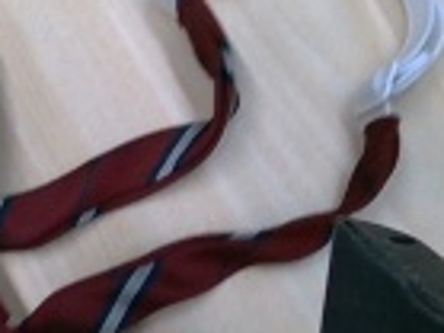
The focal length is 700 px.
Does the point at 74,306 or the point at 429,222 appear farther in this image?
the point at 429,222

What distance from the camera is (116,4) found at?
184 mm

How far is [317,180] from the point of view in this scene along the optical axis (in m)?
0.181

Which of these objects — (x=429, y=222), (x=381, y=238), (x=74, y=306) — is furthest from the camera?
(x=429, y=222)

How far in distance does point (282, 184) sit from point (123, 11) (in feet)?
0.200

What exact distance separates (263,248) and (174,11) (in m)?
0.066

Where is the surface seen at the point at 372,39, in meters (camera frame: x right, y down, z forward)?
(0.038, -0.033, 0.194)

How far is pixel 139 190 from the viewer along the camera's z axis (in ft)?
0.559

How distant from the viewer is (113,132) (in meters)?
0.175

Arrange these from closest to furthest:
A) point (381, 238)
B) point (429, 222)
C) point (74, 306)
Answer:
point (381, 238) < point (74, 306) < point (429, 222)

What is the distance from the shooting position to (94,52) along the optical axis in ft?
0.589

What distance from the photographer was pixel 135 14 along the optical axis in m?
0.184

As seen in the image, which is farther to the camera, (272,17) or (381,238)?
(272,17)

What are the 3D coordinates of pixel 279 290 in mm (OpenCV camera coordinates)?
(13, 30, 172)

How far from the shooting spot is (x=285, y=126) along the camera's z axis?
0.601ft

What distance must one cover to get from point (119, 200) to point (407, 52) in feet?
0.276

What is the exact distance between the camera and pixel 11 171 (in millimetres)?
168

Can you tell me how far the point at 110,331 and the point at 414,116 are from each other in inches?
3.73

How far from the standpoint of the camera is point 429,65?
0.633 feet

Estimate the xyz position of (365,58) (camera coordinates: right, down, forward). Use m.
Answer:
(0.036, -0.027, 0.192)

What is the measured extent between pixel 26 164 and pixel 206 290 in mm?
54

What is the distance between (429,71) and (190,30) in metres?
0.063
